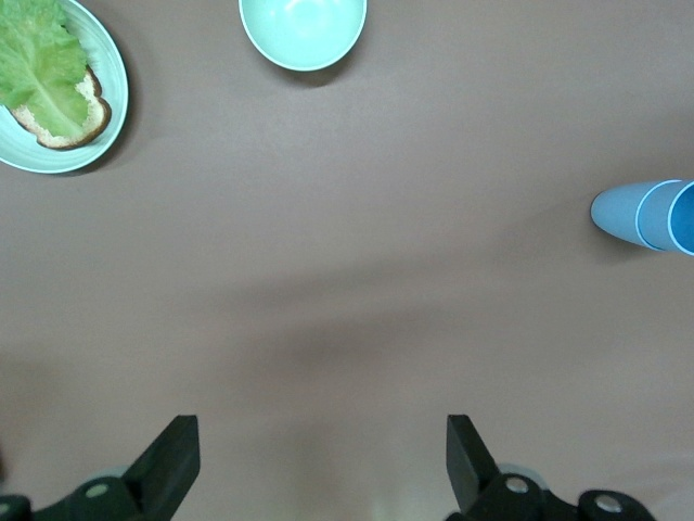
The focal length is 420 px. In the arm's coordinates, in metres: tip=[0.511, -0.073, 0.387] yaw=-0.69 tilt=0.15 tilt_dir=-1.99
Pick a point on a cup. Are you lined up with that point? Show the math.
Cup: at (666, 216)
Going straight down, the gripper lands at: (329, 243)
Offset right in the picture ≈ 0.341 m
Offset up in the picture ≈ 0.043 m
Picture right, in the arm's axes = (cos(yaw), sin(yaw)) = (cos(-0.69), sin(-0.69)) = (0.771, -0.637)
Picture up, in the arm's axes = (-sin(yaw), cos(yaw)) = (0.637, 0.771)
Move = offset right * picture right + offset up * picture up = 0.341 * (0.771, -0.637) + 0.043 * (0.637, 0.771) = (0.290, -0.184) m
Target = tip + move = (0.511, -0.073) + (0.290, -0.184) = (0.801, -0.257) m
Length of the move = sqrt(0.290^2 + (-0.184)^2) = 0.343 m
Lined up (within 0.02 m)? 0.343 >= 0.02, so no
